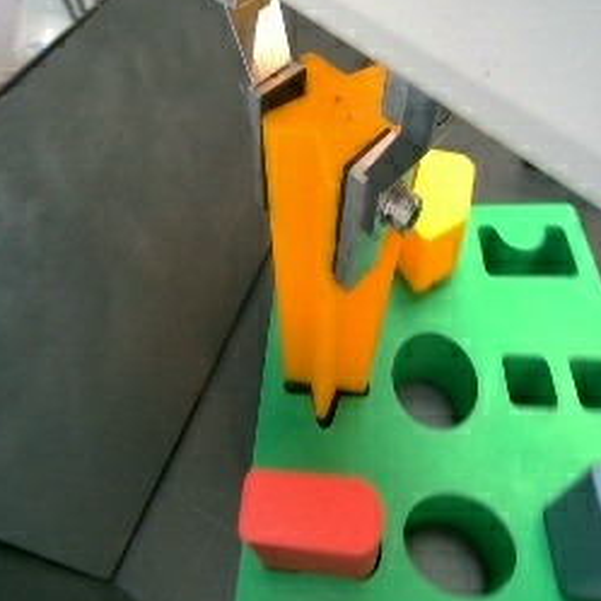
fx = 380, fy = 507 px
Which object lies further away from the lens, the spot at pixel (220, 353) or the spot at pixel (218, 474)? Return JSON.
=> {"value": "spot at pixel (220, 353)"}
Out of the spot at pixel (254, 201) and the spot at pixel (377, 428), which one is the farther away? Return JSON.
=> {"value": "spot at pixel (254, 201)"}
Which would the camera see as farther away: the spot at pixel (343, 404) or the spot at pixel (206, 334)? Return JSON.
=> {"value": "spot at pixel (206, 334)"}
Depth of the spot at pixel (191, 165) from the viewer in centimetres? Return JSON.
=> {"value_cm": 32.8}
How long would a straight line from the spot at pixel (254, 201) to the spot at pixel (220, 353) be in centimetres? Return JSON.
=> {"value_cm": 11.6}
How distant is the spot at pixel (218, 474) from the spot at pixel (191, 165) in centimetres? Return JSON.
=> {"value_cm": 19.5}
